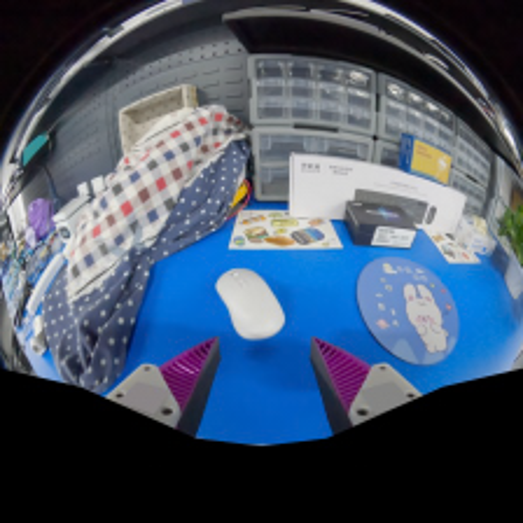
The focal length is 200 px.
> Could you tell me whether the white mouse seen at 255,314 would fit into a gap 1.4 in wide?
nope
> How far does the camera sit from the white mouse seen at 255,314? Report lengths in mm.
roughly 237 mm
